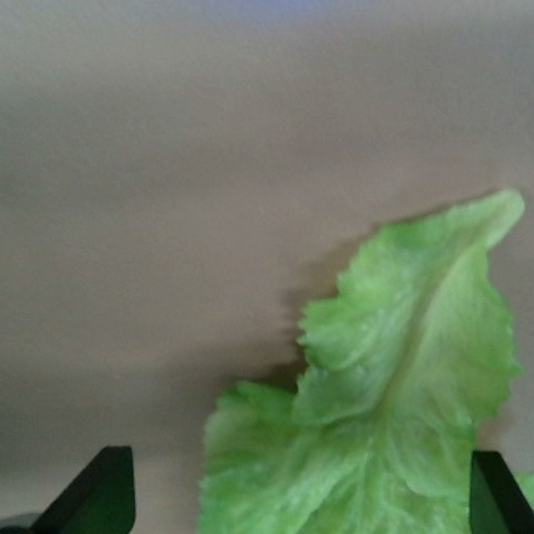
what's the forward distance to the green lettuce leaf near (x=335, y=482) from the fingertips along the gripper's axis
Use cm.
2.2 centimeters or so.
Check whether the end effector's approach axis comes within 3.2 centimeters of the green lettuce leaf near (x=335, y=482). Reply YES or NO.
YES.
